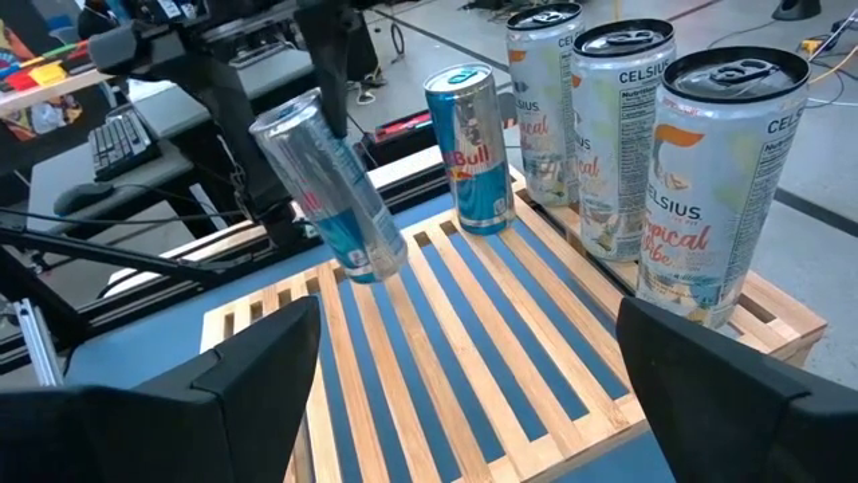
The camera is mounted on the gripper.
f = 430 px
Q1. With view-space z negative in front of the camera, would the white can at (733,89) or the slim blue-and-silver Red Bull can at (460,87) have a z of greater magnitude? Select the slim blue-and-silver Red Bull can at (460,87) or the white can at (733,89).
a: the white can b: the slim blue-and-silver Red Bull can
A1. b

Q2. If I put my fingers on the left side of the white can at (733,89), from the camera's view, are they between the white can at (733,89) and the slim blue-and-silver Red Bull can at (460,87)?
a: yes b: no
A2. a

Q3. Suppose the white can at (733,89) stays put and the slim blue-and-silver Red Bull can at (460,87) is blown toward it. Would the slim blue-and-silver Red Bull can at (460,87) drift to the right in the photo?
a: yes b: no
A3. a

